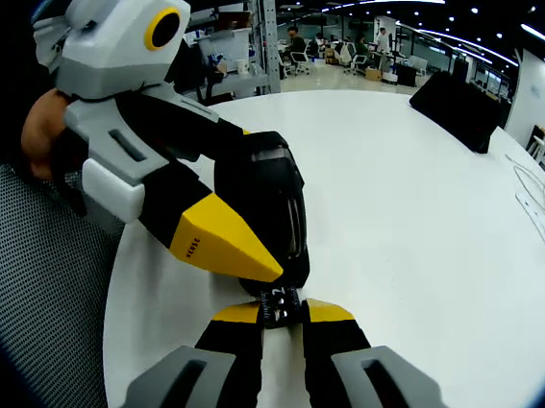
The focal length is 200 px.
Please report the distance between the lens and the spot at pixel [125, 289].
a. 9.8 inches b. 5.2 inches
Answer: b.
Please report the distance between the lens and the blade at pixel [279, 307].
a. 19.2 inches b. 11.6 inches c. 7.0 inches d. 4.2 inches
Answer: d.
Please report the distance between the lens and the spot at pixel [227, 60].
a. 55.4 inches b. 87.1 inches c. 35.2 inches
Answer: c.
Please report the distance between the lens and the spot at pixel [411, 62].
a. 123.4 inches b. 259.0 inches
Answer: a.
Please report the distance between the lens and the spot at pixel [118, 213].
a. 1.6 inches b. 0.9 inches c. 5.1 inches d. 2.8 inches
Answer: d.
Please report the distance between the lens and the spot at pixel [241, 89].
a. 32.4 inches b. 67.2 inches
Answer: a.
